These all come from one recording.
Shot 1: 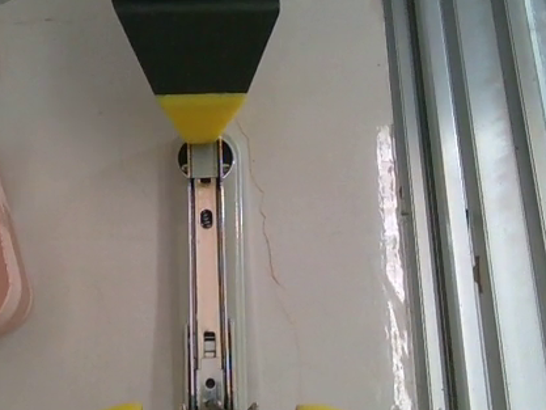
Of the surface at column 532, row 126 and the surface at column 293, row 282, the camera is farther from the surface at column 532, row 126.
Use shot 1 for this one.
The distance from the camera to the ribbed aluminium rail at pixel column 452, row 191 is 27.8 centimeters.
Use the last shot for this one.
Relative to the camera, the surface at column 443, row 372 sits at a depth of 24.7 centimeters.
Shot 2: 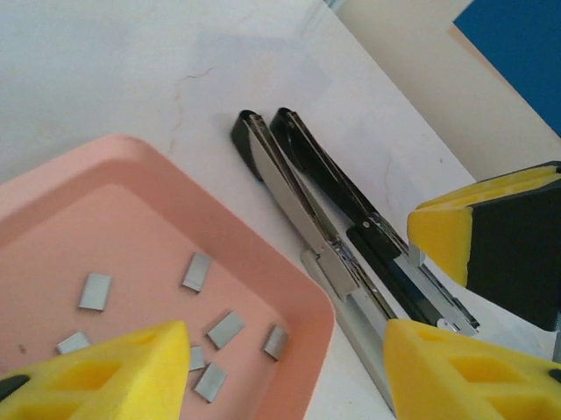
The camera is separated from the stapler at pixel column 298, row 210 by 28.4 centimeters.
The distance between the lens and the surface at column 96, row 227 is 21.0 centimeters.
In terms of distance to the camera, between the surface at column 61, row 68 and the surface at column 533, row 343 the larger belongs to the surface at column 533, row 343.
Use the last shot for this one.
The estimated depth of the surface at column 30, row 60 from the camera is 25.1 centimeters.
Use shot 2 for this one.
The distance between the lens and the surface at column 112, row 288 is 19.6 centimeters.
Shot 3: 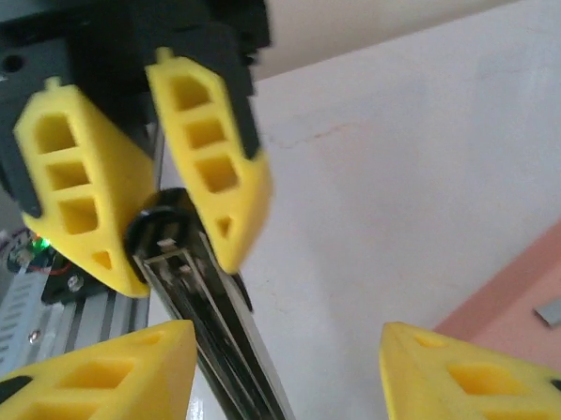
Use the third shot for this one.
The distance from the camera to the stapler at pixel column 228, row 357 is 12.7 centimeters.
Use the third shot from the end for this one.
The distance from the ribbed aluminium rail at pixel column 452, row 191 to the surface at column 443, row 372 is 9.2 centimeters.
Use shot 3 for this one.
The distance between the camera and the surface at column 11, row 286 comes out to 36.6 centimeters.
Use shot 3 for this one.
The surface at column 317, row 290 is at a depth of 28.0 centimeters.
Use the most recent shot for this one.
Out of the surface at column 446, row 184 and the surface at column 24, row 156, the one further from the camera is the surface at column 446, row 184.
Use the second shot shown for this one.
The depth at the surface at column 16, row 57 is 24.6 centimeters.
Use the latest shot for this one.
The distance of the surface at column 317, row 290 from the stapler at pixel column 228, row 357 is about 16.0 centimeters.
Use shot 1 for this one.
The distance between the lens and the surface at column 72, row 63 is 28.3 centimeters.
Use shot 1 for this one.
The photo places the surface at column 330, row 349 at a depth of 24.4 centimeters.
